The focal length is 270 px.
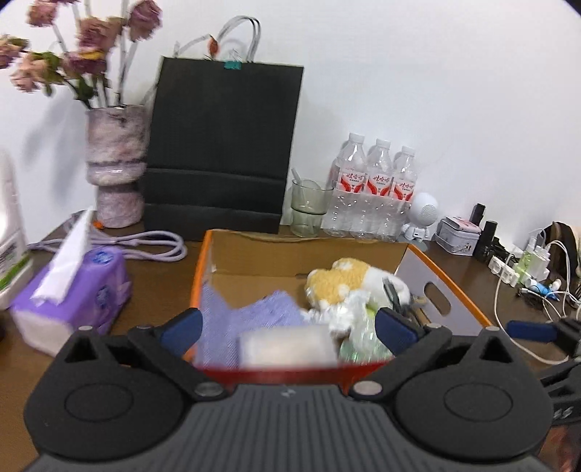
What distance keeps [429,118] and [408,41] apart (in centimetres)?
19.5

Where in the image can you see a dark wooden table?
[163, 275]

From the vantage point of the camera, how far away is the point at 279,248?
39.5cm

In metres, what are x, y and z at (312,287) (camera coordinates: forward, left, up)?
(0.333, -0.029, -0.055)

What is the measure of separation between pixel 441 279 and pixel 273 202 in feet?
1.005

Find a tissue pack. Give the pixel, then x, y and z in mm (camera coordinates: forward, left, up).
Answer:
(73, 290), at (198, 208, -45)

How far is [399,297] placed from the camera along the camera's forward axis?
0.295m

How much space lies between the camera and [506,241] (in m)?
0.727

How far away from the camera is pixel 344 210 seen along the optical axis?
57.3 centimetres

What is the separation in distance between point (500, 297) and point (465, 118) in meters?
0.446

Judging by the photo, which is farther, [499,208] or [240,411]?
[499,208]

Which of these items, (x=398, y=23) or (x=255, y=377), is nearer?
(x=255, y=377)

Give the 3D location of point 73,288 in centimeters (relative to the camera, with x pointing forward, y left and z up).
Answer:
(20.0, 20.9, -4.4)

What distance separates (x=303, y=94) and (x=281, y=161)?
17.9 cm

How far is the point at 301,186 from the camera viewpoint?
541 millimetres

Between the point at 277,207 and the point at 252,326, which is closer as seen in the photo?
the point at 252,326

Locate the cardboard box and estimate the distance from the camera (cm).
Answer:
[290, 250], 40.0 cm

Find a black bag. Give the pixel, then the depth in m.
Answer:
(221, 145), 0.424 m

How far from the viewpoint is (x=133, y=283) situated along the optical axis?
339 millimetres

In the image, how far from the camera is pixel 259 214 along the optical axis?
482 mm

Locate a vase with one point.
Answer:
[116, 167]

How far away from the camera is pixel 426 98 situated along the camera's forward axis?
511 millimetres
